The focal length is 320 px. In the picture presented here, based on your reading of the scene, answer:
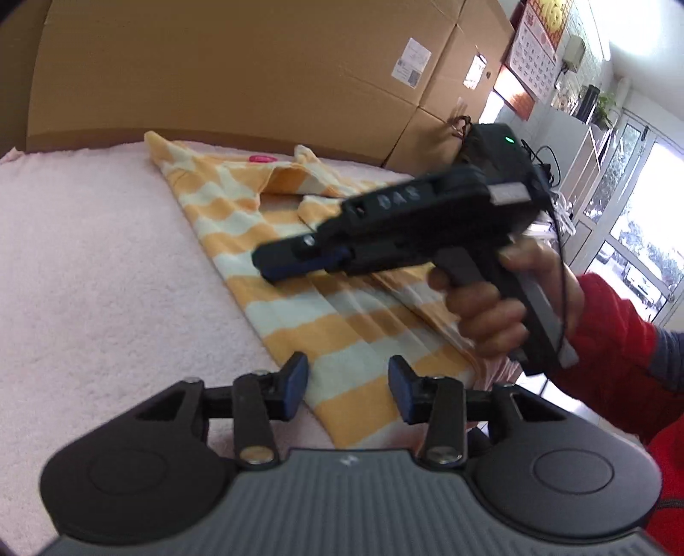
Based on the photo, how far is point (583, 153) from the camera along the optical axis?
1.022m

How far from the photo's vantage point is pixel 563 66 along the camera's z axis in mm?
867

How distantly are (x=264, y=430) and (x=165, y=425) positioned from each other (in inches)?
0.98

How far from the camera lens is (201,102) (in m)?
0.344

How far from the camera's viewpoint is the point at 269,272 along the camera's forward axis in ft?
0.642

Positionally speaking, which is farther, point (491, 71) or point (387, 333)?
point (491, 71)

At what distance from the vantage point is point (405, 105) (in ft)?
1.852

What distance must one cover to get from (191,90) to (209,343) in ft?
1.167

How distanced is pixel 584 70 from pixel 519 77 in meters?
0.634

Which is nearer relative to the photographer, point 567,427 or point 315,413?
point 567,427

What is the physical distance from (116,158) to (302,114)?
0.976ft

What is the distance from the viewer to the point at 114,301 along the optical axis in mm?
149

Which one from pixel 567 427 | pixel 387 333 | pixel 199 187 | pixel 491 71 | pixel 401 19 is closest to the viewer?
pixel 567 427

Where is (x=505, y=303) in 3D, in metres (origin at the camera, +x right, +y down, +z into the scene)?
(0.088, 0.010, 0.168)

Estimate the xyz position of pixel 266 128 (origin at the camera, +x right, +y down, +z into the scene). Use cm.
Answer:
(-13.3, -24.4, 44.0)

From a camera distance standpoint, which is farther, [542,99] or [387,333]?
[542,99]

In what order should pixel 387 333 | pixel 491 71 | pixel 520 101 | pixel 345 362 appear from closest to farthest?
pixel 345 362 → pixel 387 333 → pixel 491 71 → pixel 520 101

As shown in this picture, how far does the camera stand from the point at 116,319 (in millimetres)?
141

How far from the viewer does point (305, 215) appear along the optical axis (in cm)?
29.6

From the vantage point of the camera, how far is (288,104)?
16.92 inches

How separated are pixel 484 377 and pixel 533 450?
180 millimetres

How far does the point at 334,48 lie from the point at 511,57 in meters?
0.620

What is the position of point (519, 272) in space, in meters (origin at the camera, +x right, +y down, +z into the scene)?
(0.097, -0.008, 0.167)
